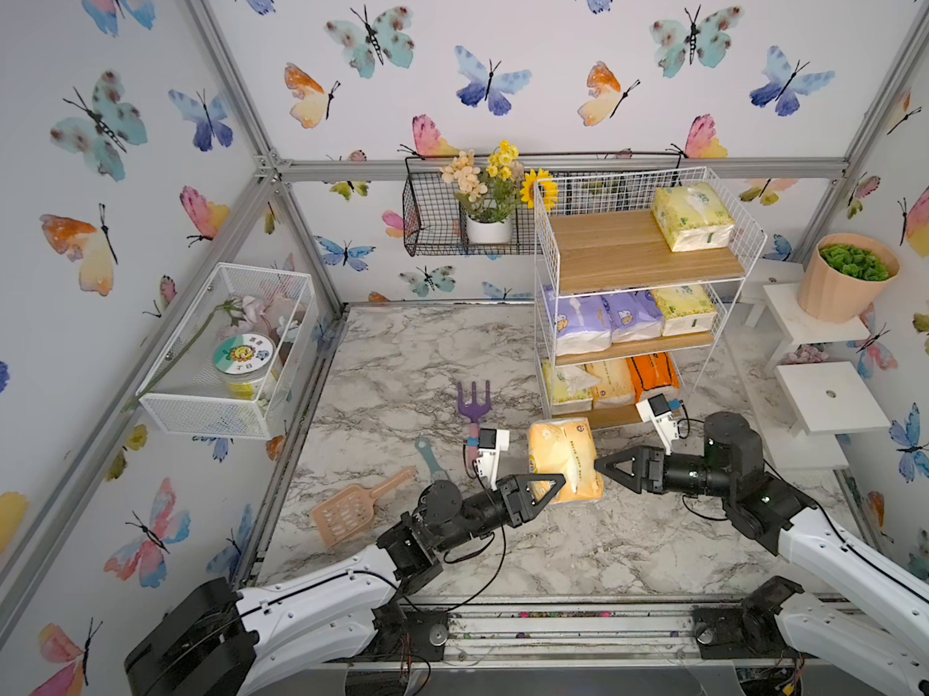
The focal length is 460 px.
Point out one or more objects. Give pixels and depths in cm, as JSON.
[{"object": "pink pot with green plant", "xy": [845, 272], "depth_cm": 79.5}, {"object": "artificial pink flower stem", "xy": [244, 313], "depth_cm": 76.5}, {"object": "purple garden fork toy", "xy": [474, 411], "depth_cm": 102.6}, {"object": "green tissue pack middle shelf", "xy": [692, 310], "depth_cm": 80.1}, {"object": "pale yellow tissue pack bottom", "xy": [563, 382], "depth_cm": 100.0}, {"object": "white lower step shelf", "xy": [827, 398], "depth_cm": 86.3}]
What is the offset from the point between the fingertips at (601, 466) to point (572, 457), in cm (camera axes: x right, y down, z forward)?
-4.7, -2.0, -2.8
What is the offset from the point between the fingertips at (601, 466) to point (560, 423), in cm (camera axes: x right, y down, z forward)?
-6.4, -6.6, -0.1
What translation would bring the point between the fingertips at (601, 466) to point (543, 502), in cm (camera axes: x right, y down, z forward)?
-9.1, 4.0, -5.0
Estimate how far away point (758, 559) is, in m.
0.830
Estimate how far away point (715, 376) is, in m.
1.094
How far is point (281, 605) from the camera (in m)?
0.478
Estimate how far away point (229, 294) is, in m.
0.787
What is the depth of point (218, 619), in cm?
46.6
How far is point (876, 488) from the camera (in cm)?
92.4
